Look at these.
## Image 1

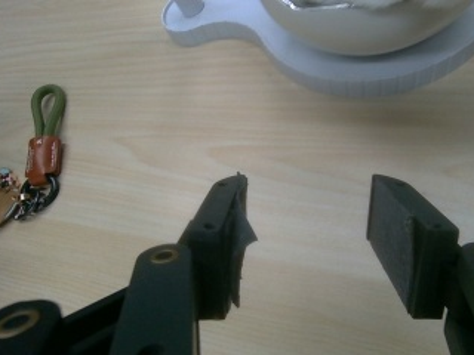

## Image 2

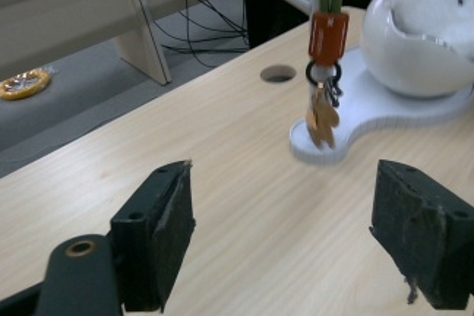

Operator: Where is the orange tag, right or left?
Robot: Right
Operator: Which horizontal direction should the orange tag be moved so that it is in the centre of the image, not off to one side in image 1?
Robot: Right
